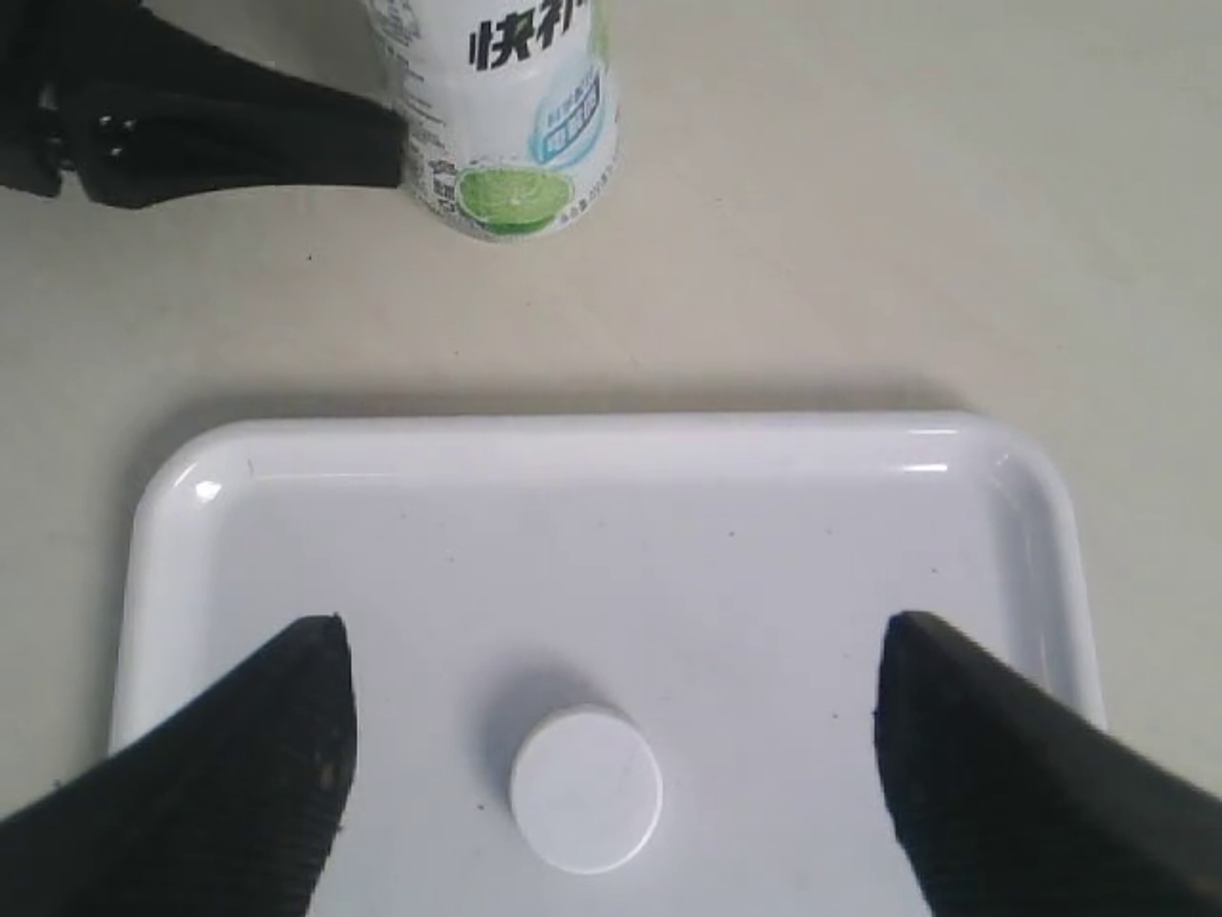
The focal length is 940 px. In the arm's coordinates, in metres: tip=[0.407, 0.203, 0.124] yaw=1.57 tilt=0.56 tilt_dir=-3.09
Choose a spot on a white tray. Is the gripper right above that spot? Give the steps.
White tray: pixel (764, 537)
Spot straight below the gripper: (616, 647)
Error right in the image ≈ 0.042 m
Error up in the image ≈ 0.032 m
Image right, in the arm's axes = (cos(yaw), sin(yaw)) = (cos(1.57), sin(1.57)) = (0.001, 1.000)
Image up, in the arm's axes = (-sin(yaw), cos(yaw)) = (-1.000, 0.001)
Move = error right * image right + error up * image up = 0.042 * (0.001, 1.000) + 0.032 * (-1.000, 0.001) = (-0.032, 0.042) m
New position = tip + move = (0.407, 0.203) + (-0.032, 0.042) = (0.375, 0.245) m
Distance to move = sqrt((-0.032)^2 + 0.042^2) = 0.053 m
Lined up (within 0.02 m)? 0.053 >= 0.02, so no
